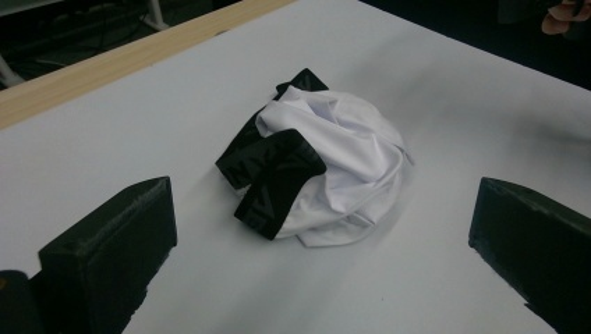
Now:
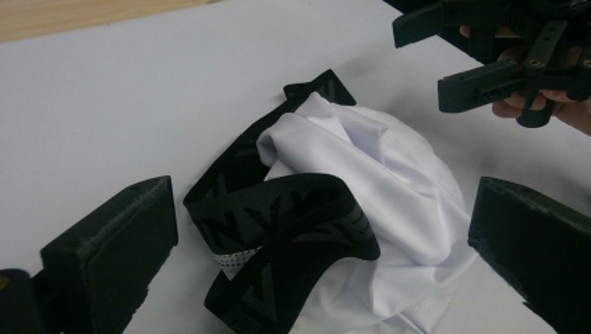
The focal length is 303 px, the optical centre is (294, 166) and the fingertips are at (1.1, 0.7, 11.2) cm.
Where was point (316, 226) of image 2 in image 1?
[286, 158]
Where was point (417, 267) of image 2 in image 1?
[363, 184]
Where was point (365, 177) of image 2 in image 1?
[321, 132]
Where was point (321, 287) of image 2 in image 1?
[300, 199]
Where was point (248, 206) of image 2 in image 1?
[251, 156]
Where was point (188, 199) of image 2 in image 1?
[217, 161]
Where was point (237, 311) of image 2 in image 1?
[250, 212]
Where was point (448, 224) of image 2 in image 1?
[383, 156]
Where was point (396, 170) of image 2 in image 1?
[348, 126]
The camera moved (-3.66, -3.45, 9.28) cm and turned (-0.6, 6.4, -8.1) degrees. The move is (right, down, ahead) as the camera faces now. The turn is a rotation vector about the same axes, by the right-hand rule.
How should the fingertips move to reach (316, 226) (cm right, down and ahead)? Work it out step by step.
Match in image 1: (286, 158)
Lens distortion: small
With the camera's turn undone = (286, 158) rotated by (0.6, -6.4, 8.1) degrees = (253, 151)
Disparity in y = 151 − 226 = -75 px
Pixels from centre = 151 − 166 = -15 px
Depth = (focal length × move down − pixels from centre × move ahead) / disparity = (303 × (-3.45) − (-15) × 9.28) / (-75) = (-1045.35 − (-139.2)) / (-75) = -906.15 / (-75) = 12.1 cm
Right of the camera = (x − centre x) × depth / focal length = (316 − 294) × 12.1 / 303 = 0.9 cm
Down from the camera = (y − centre y) × depth / focal length = (226 − 166) × 12.1 / 303 = 2.4 cm
Offset = (right, down, depth) − fingertips = (0.9, 2.4, 12.1) − (1.1, 0.7, 11.2) = (-0.2, 1.7, 0.9) cm
Between the fingers? no
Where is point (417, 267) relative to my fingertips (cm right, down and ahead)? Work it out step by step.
Match in image 1: (363, 184)
Lens distortion: small
With the camera's turn undone = (363, 184) rotated by (0.6, -6.4, 8.1) degrees = (325, 188)
Disparity in x = 325 − 417 = -92 px
Pixels from centre = 325 − 294 = 31 px
Depth = (focal length × move right − pixels from centre × move ahead) / disparity = (303 × (-3.66) − 31 × 9.28) / (-92) = (-1108.98 − 287.68) / (-92) = -1396.66 / (-92) = 15.2 cm
Right of the camera = (x − centre x) × depth / focal length = (417 − 294) × 15.2 / 303 = 6.2 cm
Down from the camera = (y − centre y) × depth / focal length = (267 − 166) × 15.2 / 303 = 5.1 cm
Offset = (right, down, depth) − fingertips = (6.2, 5.1, 15.2) − (1.1, 0.7, 11.2) = (5.1, 4.4, 4.0) cm
Between the fingers? no
